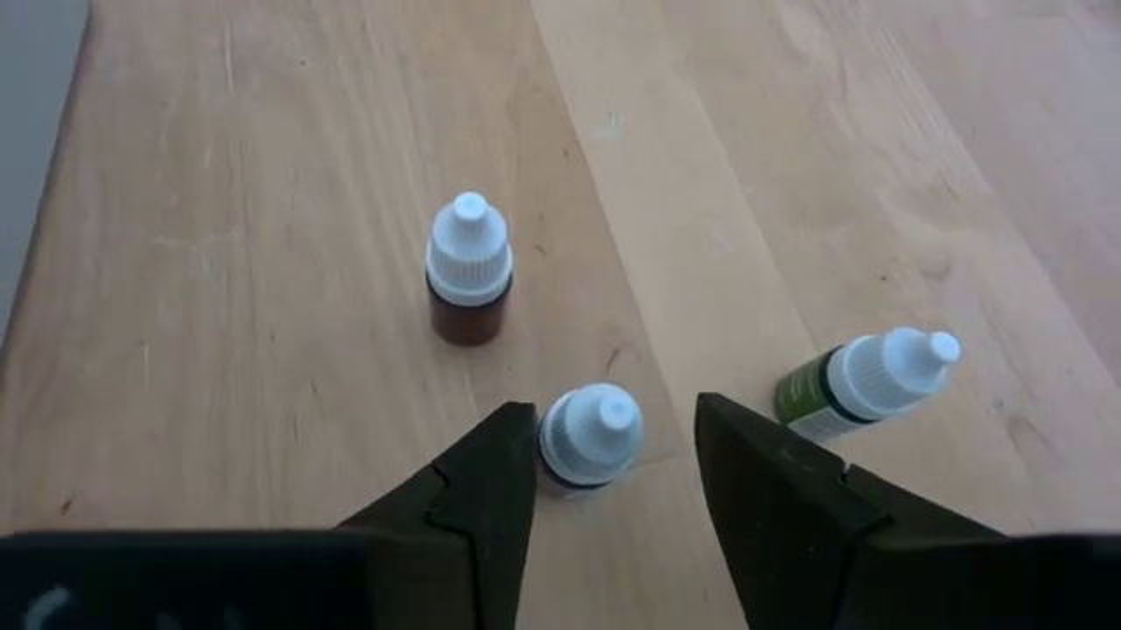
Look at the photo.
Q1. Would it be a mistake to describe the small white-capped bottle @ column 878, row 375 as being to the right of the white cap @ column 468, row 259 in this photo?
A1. no

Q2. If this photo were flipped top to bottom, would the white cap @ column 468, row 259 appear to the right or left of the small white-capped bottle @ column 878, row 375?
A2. left

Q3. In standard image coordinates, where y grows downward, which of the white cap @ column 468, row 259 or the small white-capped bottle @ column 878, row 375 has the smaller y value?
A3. the white cap

